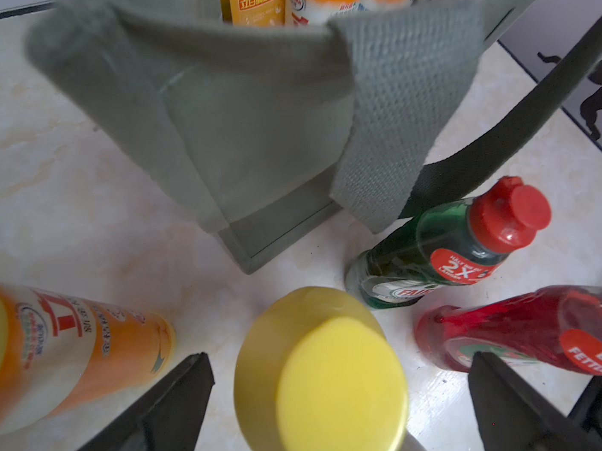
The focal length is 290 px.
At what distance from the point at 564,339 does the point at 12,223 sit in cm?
44.2

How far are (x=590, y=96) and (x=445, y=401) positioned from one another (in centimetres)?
57.2

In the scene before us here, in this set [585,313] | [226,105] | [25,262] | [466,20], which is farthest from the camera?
[25,262]

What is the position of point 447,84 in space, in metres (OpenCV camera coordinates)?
(0.038, -0.035, 0.069)

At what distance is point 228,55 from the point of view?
66 mm

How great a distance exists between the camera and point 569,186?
1.246 feet

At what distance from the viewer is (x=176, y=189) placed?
12.1 centimetres

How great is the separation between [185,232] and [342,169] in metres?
0.253

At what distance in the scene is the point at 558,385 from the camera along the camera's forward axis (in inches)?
11.43

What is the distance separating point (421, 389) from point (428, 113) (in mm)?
287

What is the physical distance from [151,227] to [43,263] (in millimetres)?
88

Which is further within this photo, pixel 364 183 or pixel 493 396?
pixel 364 183

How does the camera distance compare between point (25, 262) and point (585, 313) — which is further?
point (25, 262)

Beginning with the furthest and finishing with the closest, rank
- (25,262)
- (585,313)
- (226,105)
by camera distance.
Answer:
(25,262), (585,313), (226,105)

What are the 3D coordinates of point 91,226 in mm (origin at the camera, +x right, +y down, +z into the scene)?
(-198, 0, 305)

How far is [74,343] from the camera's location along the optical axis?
13.9cm

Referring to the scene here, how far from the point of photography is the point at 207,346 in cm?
28.0

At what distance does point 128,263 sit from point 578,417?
482mm

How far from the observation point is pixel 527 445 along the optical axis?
0.213 ft

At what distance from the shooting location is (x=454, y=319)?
22.7cm

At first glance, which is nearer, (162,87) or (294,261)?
(162,87)

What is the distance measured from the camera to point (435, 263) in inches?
6.30

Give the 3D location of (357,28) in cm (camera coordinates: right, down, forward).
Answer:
(1.2, -3.9, 5.8)
